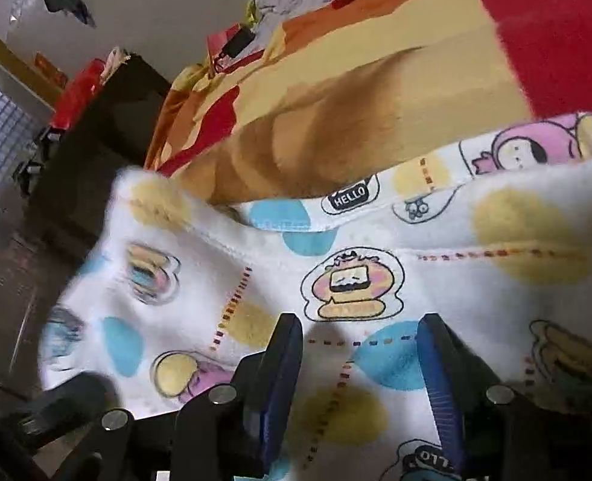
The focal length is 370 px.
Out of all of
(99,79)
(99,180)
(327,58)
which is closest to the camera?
(327,58)

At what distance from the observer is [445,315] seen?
10.0 cm

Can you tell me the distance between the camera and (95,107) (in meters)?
1.386

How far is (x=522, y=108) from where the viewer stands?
0.083 m

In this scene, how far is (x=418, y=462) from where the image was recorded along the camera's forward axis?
87mm

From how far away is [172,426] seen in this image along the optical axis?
0.076 meters

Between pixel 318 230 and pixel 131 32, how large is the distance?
5.612 feet

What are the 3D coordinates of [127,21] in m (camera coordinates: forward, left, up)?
(1.307, 0.787, 0.935)

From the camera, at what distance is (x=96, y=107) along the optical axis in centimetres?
139.1

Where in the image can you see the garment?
(425, 247)

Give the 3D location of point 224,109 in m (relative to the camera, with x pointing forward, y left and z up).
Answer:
(0.366, 0.078, 0.134)

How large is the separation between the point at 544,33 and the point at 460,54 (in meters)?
0.029

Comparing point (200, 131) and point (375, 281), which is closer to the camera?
point (375, 281)

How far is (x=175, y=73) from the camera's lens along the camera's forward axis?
5.057ft

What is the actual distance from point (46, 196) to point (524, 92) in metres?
1.594

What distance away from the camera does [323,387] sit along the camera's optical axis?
0.117 metres

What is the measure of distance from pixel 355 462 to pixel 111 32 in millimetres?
1873

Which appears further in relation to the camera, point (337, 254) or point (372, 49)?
point (372, 49)
